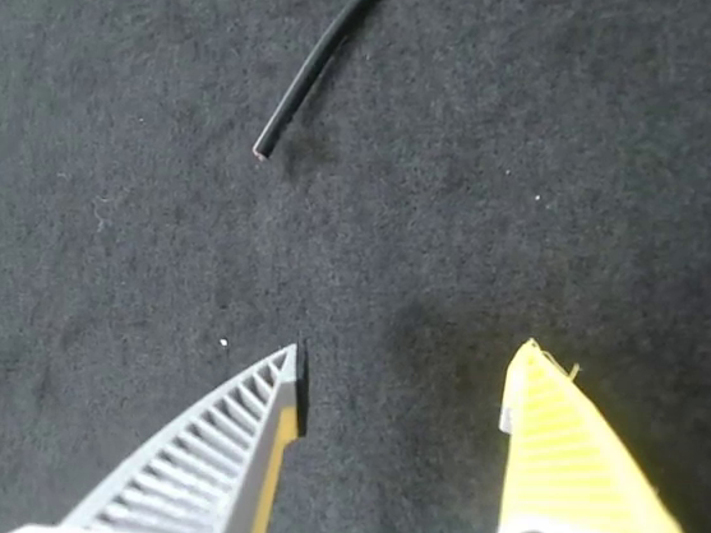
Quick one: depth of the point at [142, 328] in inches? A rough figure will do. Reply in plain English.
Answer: From the lens, the point at [142, 328] is about 7in away.
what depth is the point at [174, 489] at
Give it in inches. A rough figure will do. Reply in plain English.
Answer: Along the camera's viewing axis, the point at [174, 489] is 3in out.
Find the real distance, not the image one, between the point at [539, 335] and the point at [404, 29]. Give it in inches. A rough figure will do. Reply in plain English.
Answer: The 3D distance between the point at [539, 335] and the point at [404, 29] comes to 3in.
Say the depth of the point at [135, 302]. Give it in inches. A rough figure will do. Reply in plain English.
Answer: Measured from the camera, the point at [135, 302] is 7in away.
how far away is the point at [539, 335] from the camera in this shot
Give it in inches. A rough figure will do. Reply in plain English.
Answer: The point at [539, 335] has a depth from the camera of 5in.
